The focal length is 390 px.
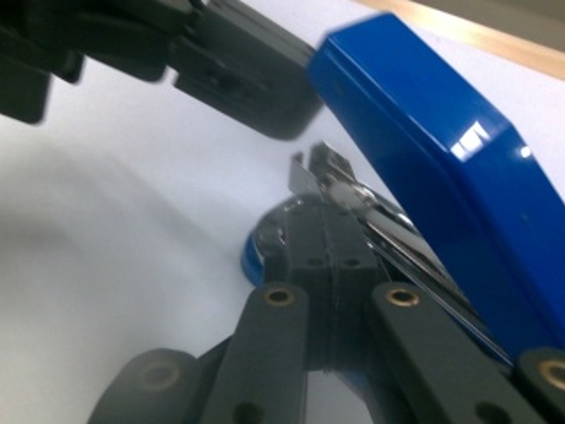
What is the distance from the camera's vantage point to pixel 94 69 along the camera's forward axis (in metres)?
0.235

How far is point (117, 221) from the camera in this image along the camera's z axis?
0.155 m

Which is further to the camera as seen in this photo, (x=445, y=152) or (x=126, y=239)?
(x=126, y=239)

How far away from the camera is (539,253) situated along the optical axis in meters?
0.081

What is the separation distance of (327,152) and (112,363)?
0.306ft

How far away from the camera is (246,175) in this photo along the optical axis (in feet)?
0.571

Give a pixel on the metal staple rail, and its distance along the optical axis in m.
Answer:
[389, 234], 0.111 m

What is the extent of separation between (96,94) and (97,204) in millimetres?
89

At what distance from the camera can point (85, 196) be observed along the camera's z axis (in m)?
0.163

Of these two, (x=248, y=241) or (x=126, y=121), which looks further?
(x=126, y=121)

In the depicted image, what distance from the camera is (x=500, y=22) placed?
114.6 cm

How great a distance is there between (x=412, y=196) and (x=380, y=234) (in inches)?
0.93

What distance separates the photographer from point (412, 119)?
0.265ft

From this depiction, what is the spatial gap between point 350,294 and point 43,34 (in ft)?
0.243

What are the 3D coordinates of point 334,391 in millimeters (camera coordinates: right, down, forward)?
(15, 52, 112)

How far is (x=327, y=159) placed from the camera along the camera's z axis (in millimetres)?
120

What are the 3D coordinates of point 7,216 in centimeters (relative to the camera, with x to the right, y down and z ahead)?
(-11.2, 0.2, 15.6)

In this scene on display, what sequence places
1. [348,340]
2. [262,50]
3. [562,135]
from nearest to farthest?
[348,340] < [262,50] < [562,135]
